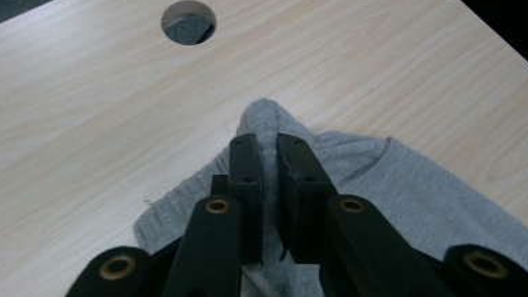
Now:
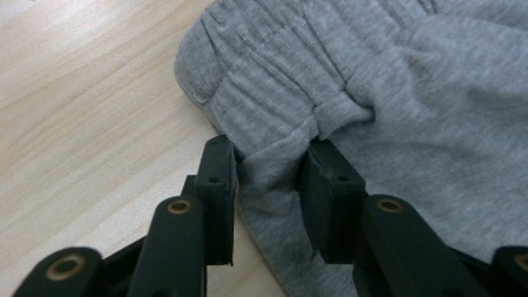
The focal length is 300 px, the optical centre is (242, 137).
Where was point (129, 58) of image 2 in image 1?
[110, 174]
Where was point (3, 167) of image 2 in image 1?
[25, 245]
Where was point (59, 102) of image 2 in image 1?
[63, 202]
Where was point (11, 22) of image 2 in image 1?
[30, 143]
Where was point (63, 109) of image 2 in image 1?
[66, 207]
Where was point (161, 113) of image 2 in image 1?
[129, 212]
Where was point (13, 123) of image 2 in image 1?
[31, 215]
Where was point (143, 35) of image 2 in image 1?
[120, 158]
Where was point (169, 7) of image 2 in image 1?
[137, 140]
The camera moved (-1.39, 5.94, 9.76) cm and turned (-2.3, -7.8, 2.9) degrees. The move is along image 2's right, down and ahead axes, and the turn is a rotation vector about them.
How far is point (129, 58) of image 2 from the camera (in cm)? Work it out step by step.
Match in image 1: (110, 174)
Lens distortion: small
Without the rotation = (110, 174) rotated by (2.3, 7.8, -2.9) degrees = (158, 166)
Disparity in y = 166 − 58 = 108 px
Pixels from centre = 166 − 137 = 29 px
Depth = (focal length × move down − pixels from centre × move ahead) / disparity = (300 × 5.94 − 29 × 9.76) / 108 = (1782 − 283.04) / 108 = 1498.96 / 108 = 13.9 cm
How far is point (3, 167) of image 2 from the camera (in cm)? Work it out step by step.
Match in image 1: (25, 245)
Lens distortion: small
Without the rotation = (25, 245) rotated by (2.3, 7.8, -2.9) degrees = (89, 232)
Disparity in x = 89 − 3 = 86 px
Pixels from centre = 89 − 242 = -153 px
Depth = (focal length × move right − pixels from centre × move ahead) / disparity = (300 × (-1.39) − (-153) × 9.76) / 86 = (-417 − (-1493.28)) / 86 = 1076.28 / 86 = 12.5 cm
